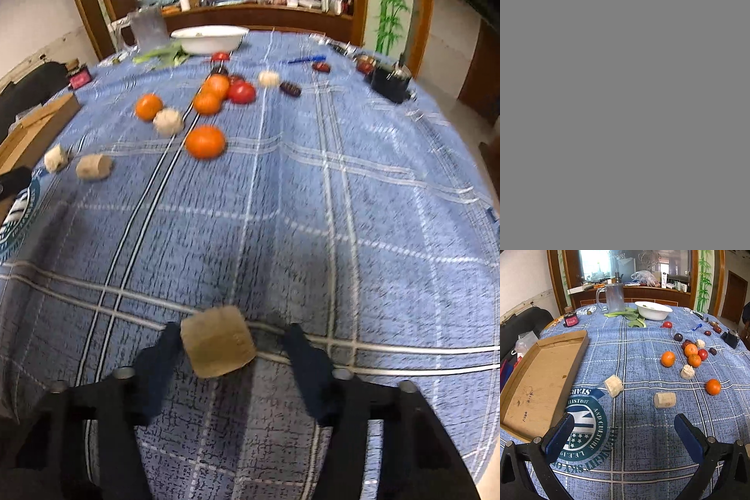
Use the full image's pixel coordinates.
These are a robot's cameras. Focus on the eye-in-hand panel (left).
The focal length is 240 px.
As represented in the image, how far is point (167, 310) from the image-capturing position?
0.432ft

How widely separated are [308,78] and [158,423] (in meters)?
0.412

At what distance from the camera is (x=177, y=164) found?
0.191 meters

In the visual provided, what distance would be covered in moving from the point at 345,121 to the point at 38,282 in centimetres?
34.4

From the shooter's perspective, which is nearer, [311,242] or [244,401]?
[244,401]

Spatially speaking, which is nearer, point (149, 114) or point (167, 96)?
point (149, 114)

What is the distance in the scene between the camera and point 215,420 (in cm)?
10.1

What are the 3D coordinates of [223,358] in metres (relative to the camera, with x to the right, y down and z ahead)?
(-0.011, 0.049, 0.097)

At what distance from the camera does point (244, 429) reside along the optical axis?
9.8cm

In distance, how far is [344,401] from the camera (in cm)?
6.1

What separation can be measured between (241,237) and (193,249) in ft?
0.104

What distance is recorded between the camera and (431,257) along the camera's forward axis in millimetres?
143

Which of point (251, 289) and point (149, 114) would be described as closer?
point (251, 289)

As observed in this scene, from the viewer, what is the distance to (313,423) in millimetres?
99

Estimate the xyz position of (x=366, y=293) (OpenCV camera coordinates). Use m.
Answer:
(0.074, 0.026, 0.134)

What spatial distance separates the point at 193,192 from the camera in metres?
0.174

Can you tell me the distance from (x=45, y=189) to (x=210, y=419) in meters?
0.293
